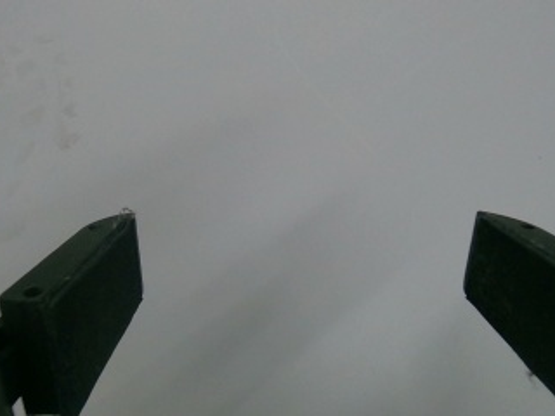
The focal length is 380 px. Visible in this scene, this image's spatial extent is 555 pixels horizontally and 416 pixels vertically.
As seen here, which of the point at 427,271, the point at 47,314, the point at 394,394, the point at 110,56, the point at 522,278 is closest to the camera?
the point at 47,314

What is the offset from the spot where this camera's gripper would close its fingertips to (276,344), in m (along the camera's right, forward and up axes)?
(-0.005, 0.037, -0.047)

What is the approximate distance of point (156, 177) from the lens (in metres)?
0.188

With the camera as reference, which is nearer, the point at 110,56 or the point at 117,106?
the point at 117,106

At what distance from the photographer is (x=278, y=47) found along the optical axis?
0.240 m

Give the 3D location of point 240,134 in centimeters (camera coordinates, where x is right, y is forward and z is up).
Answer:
(-2.0, 20.3, 4.0)

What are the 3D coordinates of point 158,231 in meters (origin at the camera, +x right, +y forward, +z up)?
(-0.055, 0.173, -0.011)

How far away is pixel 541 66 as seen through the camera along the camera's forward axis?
237mm

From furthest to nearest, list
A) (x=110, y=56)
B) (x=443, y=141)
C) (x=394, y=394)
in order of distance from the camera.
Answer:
(x=110, y=56) → (x=443, y=141) → (x=394, y=394)

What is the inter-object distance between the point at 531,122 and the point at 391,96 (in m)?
0.077

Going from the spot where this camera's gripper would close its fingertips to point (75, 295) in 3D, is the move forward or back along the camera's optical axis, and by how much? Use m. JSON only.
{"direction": "back", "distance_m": 0.047}

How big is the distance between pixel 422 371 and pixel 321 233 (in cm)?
6.9

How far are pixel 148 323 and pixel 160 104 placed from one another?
0.123 metres

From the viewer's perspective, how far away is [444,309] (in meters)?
0.159

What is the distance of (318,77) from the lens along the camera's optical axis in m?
0.227

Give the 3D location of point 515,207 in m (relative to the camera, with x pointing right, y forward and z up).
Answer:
(0.115, 0.185, 0.000)

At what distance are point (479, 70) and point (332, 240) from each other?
0.152m

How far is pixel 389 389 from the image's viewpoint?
144 millimetres

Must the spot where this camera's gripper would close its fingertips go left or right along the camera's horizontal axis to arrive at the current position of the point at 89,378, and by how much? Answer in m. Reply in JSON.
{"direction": "left", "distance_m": 0.042}

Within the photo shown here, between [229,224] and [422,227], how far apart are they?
9.0cm

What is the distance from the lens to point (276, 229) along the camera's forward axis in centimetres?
17.6

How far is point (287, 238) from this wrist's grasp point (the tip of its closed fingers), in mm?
60

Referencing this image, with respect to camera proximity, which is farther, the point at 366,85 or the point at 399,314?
the point at 366,85

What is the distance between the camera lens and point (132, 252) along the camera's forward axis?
0.299ft

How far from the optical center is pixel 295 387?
14.3cm

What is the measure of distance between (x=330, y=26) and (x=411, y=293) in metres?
0.182
